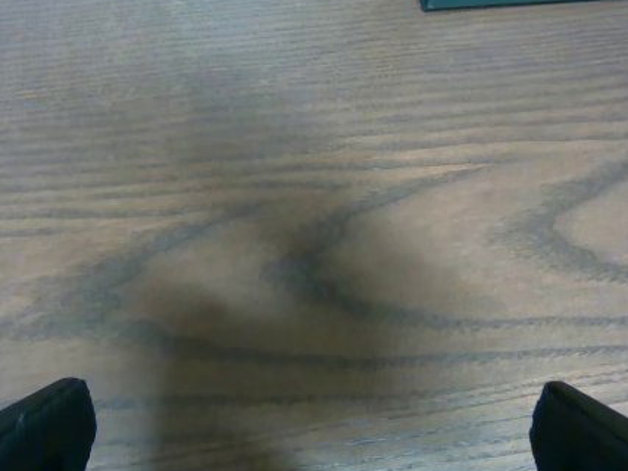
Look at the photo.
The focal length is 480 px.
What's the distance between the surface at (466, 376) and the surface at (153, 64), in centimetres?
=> 21.1 cm.
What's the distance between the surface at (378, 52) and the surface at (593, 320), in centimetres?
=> 16.3 cm.
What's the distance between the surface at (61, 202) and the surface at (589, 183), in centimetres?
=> 24.5 cm.
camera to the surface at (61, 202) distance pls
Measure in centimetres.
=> 21.6 cm.
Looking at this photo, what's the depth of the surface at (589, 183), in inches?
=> 8.8 in.
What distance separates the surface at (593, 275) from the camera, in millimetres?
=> 208 mm.
